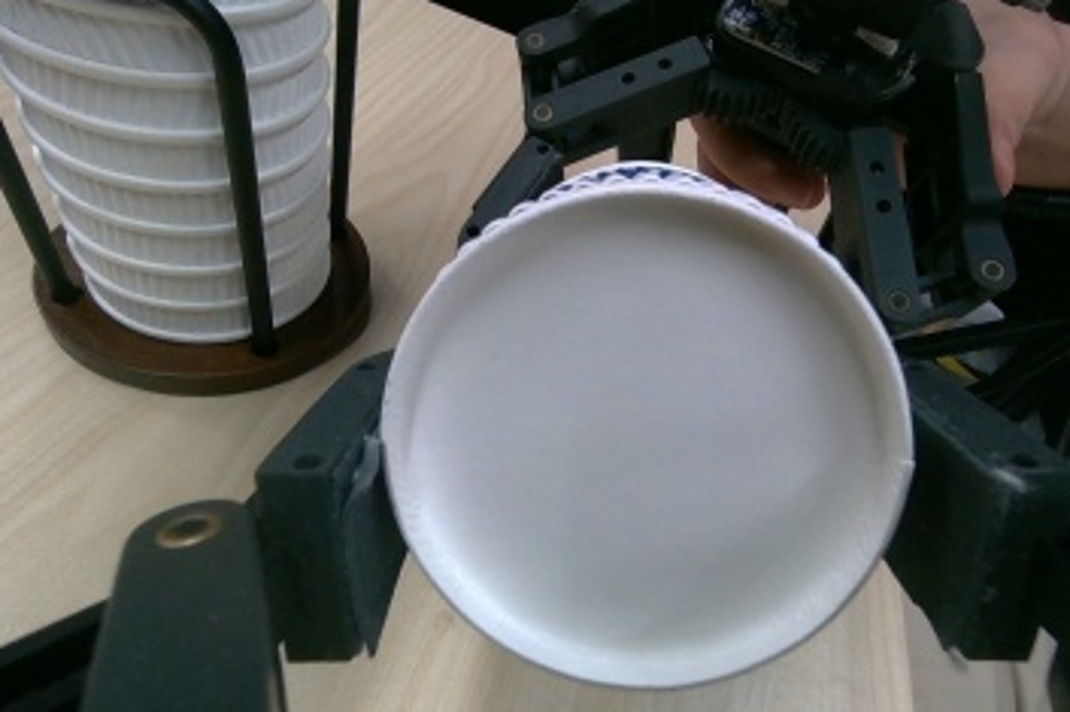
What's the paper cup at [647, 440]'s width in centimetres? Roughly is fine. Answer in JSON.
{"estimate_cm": 6}
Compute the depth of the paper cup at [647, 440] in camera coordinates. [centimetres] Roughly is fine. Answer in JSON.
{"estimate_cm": 8}
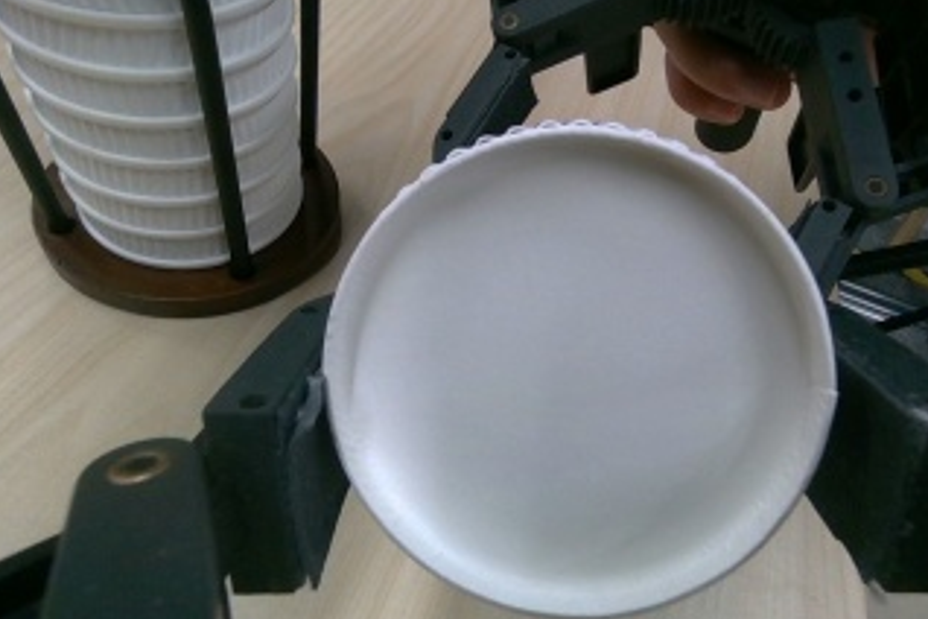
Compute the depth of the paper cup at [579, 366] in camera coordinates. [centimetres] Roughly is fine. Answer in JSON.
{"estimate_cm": 8}
